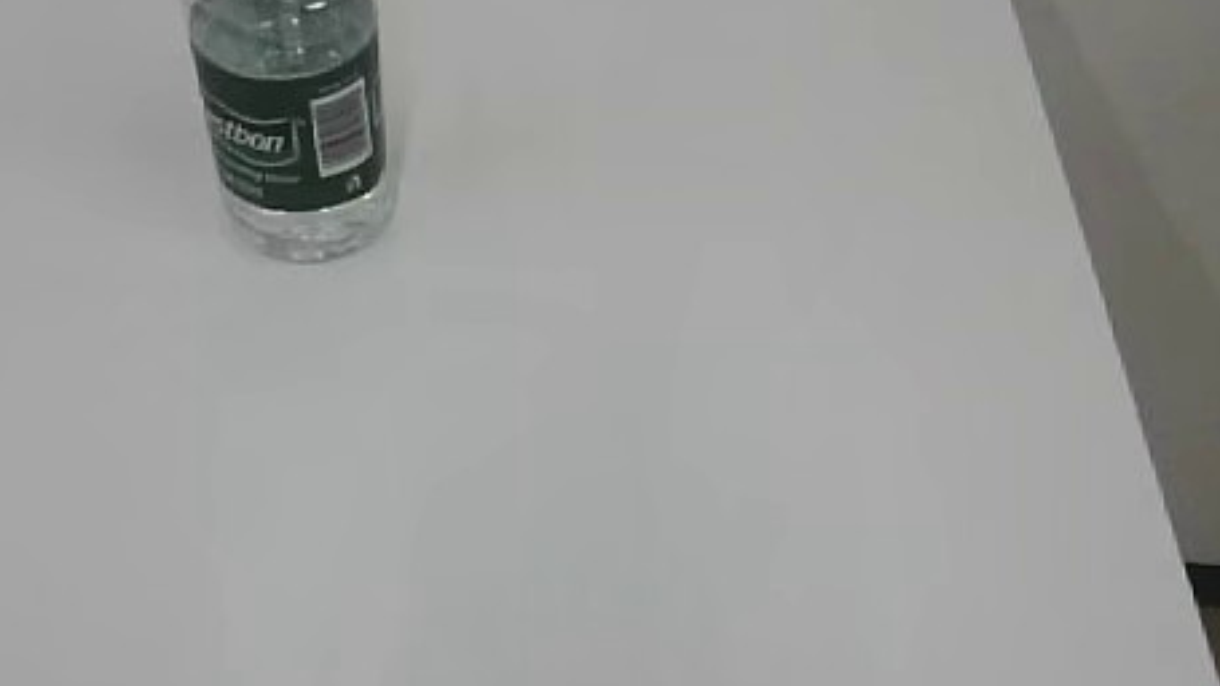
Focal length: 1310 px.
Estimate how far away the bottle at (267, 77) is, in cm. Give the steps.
True span ≈ 5.6 cm
Opposite edges: (201, 86), (379, 64)
Span in the image = √((379 − 201)² + (86 − 64)²) = 179 px
Depth = focal length × true span ÷ span in the image = 1310 × 5.6 ÷ 179 = 41.0 cm
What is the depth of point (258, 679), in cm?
36.9
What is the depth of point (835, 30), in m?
0.572
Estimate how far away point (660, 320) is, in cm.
46.2
